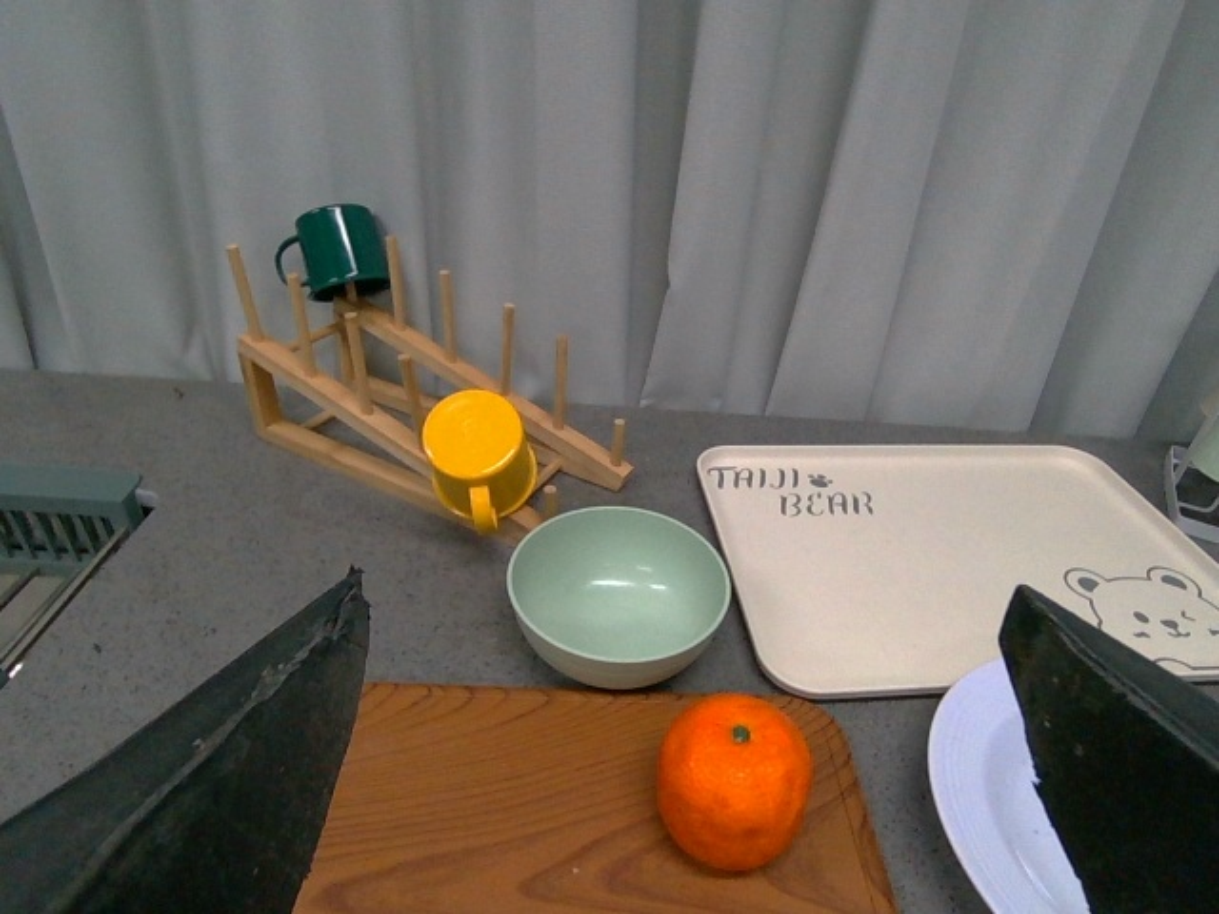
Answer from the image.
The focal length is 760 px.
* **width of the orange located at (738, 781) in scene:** 6.8 centimetres.
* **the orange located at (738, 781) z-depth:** 32.8 centimetres.
